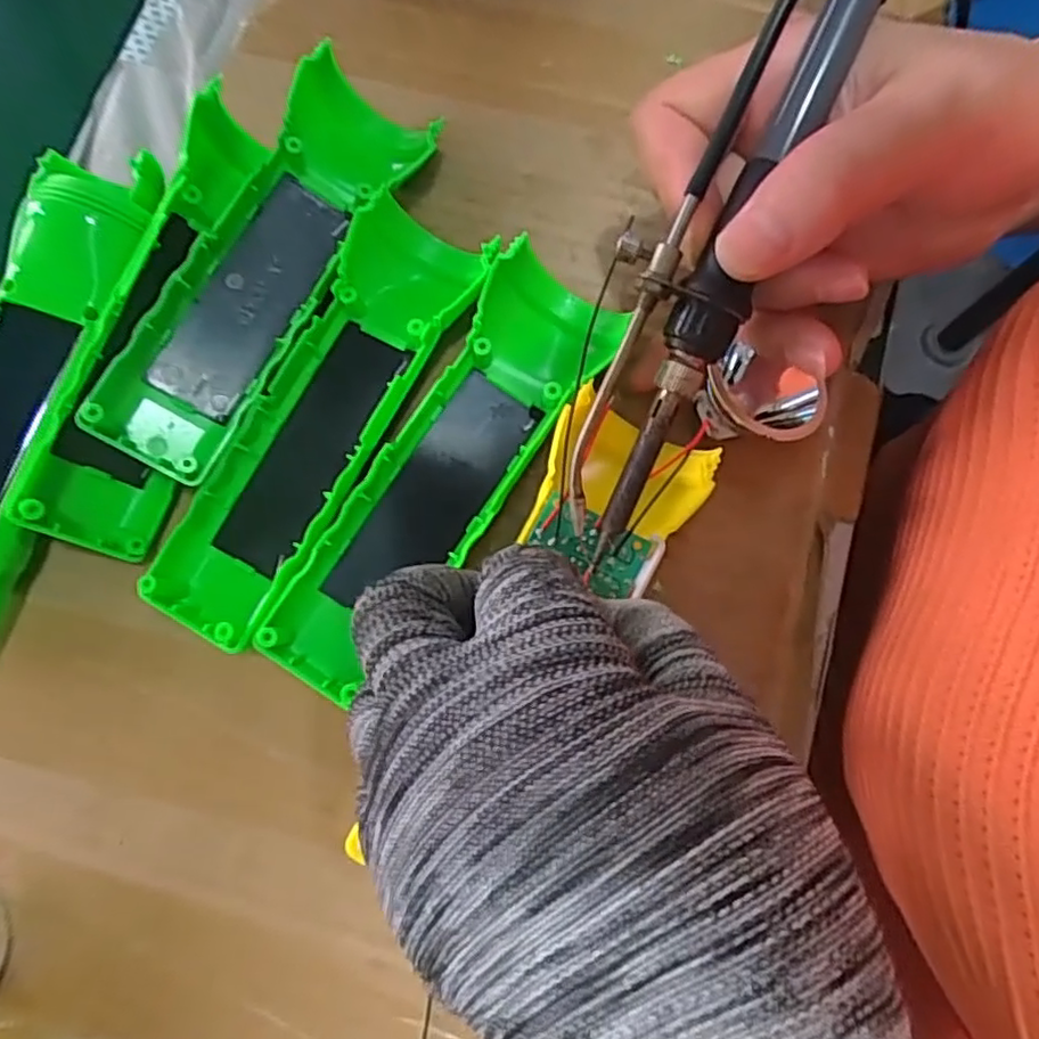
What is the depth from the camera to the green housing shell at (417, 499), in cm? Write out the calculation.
Edge pixels: (566, 287), (304, 683)
Actual span parallel to the image plane ≈ 16.1 cm
Apparent span = sqrt((566 - 304)^2 + (683 - 287)^2) = 475 px
Focal length ≈ 720 px
Distance = focal length * actual span / apparent span = 720 * 16.1 / 475 = 24.4 cm
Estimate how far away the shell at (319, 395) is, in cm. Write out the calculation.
Edge pixels: (429, 232), (195, 629)
Actual span parallel to the image plane ≈ 16.0 cm
Apparent span = sqrt((429 - 195)^2 + (629 - 232)^2) = 461 px
Distance = focal length * actual span / apparent span = 720 * 16.0 / 461 = 25.0 cm
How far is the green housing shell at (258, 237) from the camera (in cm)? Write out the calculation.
Edge pixels: (370, 105), (124, 455)
Actual span parallel to the image plane ≈ 15.4 cm
Apparent span = sqrt((370 - 124)^2 + (455 - 105)^2) = 428 px
Distance = focal length * actual span / apparent span = 720 * 15.4 / 428 = 25.9 cm
